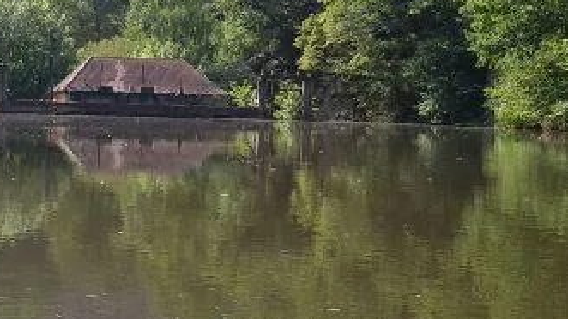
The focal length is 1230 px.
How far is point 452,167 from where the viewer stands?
24.7m

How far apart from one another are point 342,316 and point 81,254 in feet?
11.0

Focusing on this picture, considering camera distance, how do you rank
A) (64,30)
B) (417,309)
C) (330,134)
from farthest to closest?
(64,30) > (330,134) > (417,309)

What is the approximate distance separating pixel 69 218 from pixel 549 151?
781 inches

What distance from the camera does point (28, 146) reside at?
2938cm

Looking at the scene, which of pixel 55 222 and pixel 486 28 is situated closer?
pixel 55 222

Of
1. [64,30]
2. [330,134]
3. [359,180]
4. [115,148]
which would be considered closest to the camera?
[359,180]

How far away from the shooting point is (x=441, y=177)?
21.7 metres

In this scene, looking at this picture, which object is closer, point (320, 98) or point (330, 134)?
point (330, 134)

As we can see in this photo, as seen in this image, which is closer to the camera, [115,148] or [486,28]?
[115,148]

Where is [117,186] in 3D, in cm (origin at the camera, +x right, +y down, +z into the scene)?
(-255, 41, 1876)

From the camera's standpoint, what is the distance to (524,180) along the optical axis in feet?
69.3

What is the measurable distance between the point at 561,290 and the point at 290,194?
7.92 metres

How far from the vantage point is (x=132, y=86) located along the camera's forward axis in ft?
200

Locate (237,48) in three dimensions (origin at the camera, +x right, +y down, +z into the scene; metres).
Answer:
(-2.58, -6.16, 68.31)

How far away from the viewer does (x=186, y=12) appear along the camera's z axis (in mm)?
76292

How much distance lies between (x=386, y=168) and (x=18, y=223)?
11.7m

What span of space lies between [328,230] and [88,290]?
4.34 metres

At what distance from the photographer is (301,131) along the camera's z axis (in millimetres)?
45434

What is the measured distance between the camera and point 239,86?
67.2 meters

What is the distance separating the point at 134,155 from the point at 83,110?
31.2m

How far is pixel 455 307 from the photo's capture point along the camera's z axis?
921cm

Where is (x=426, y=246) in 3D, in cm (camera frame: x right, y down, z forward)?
(139, 85, 1236)
